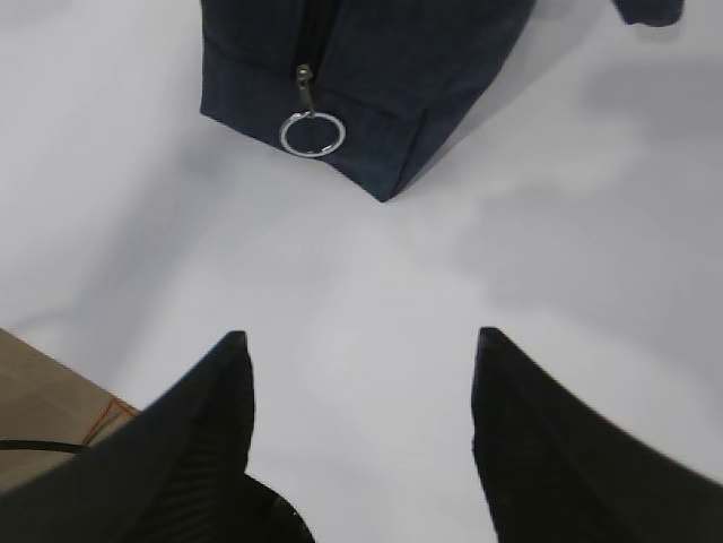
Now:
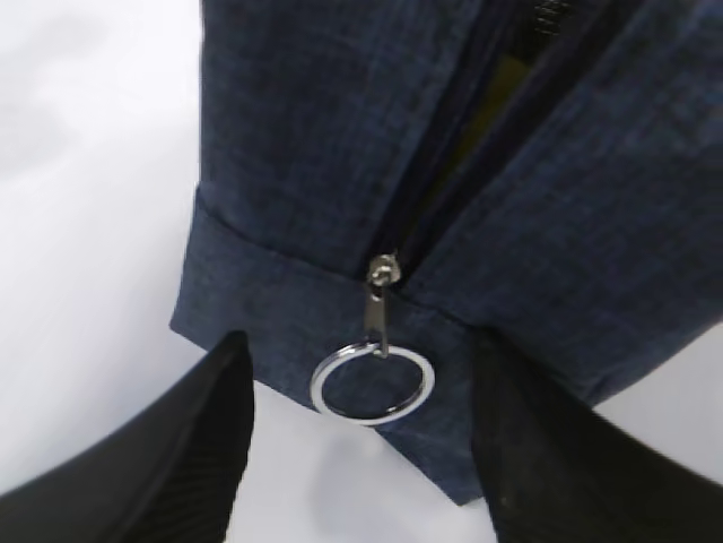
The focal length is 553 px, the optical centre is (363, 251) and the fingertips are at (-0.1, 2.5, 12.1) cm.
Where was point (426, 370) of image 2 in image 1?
[338, 124]
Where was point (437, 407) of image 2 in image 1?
[350, 144]
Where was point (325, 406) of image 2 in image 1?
[289, 147]
